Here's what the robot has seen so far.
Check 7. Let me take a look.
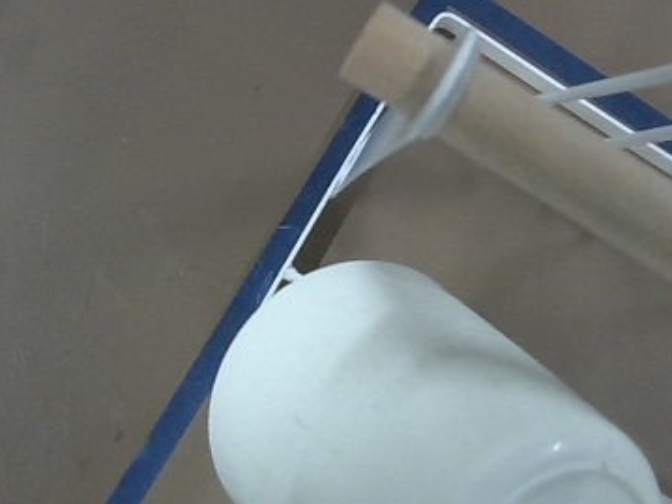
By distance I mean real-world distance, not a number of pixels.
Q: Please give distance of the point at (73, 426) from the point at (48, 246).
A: approx. 6.1 cm
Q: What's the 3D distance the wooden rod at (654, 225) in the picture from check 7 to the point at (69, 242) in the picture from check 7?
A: approx. 21.2 cm
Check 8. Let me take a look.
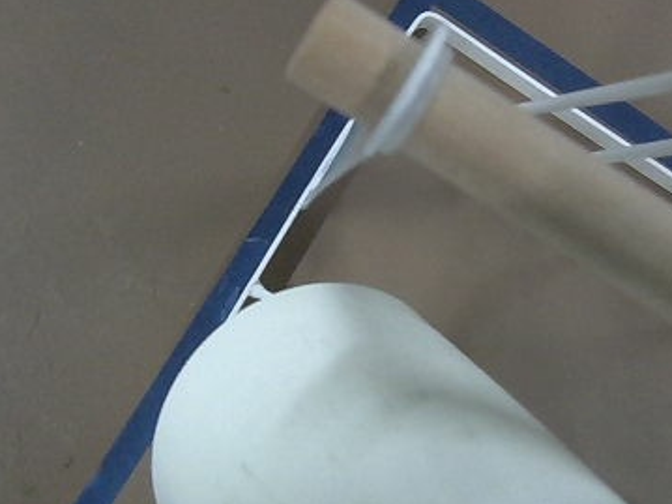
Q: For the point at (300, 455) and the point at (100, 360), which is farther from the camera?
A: the point at (100, 360)
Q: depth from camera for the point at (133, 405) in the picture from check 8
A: approx. 27.6 cm
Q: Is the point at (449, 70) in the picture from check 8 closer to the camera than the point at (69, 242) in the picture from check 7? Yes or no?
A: yes
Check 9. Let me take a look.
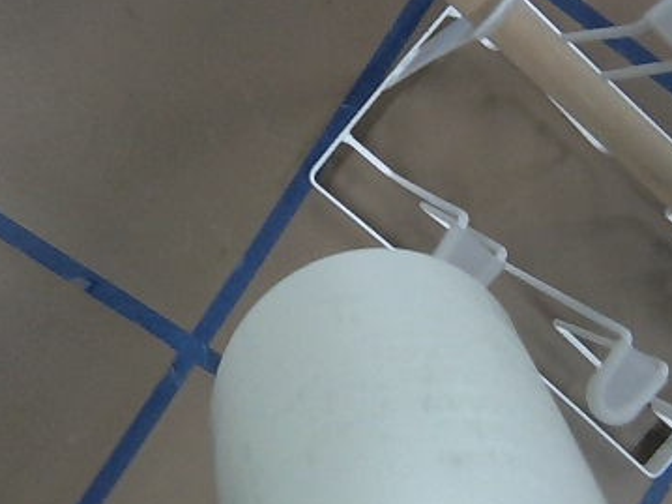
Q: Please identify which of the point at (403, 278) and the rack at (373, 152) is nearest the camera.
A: the point at (403, 278)
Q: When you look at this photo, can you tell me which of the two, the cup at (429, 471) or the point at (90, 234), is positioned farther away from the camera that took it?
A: the point at (90, 234)
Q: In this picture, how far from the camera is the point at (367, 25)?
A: approx. 40.7 cm
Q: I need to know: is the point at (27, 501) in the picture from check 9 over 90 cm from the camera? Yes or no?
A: no
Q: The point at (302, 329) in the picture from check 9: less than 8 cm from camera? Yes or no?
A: no
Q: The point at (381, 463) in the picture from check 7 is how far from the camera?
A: approx. 15.7 cm
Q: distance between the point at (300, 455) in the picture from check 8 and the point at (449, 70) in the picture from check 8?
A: approx. 14.4 cm
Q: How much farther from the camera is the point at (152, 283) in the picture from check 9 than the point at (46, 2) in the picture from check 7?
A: 11.3 cm
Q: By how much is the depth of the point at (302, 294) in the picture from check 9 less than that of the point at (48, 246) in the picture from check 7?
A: 12.7 cm
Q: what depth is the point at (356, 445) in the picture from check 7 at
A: approx. 16.2 cm
